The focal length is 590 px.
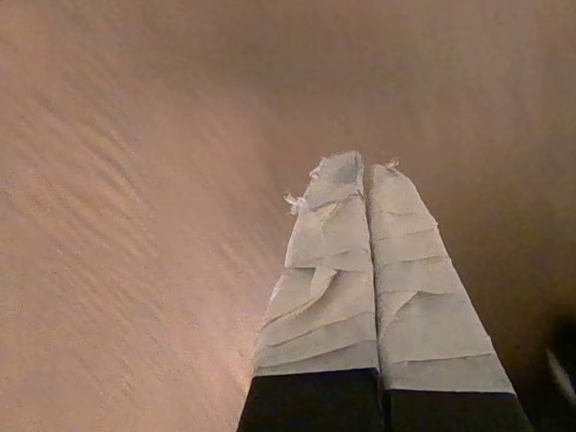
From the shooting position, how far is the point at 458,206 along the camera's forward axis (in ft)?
2.029

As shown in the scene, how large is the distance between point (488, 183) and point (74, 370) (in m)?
0.479

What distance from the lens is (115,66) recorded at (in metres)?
0.539

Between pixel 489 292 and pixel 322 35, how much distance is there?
0.337 m

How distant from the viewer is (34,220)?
0.570 m

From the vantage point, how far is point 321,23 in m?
0.550

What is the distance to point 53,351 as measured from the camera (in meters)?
0.616

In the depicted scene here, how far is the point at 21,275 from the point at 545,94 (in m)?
0.560

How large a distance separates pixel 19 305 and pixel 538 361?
0.573m

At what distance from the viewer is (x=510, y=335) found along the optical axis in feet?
2.196

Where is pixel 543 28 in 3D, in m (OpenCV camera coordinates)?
(0.257, -0.188, 0.572)

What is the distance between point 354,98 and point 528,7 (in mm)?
194

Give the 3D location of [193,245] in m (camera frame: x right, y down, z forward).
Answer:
(-0.094, 0.029, 0.596)

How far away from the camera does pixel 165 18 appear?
53.4 centimetres

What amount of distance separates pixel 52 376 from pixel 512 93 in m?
0.561

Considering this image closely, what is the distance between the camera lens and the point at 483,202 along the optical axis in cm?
62.0

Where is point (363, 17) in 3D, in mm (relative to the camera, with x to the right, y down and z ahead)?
(73, -190, 552)

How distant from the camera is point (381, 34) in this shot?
558mm
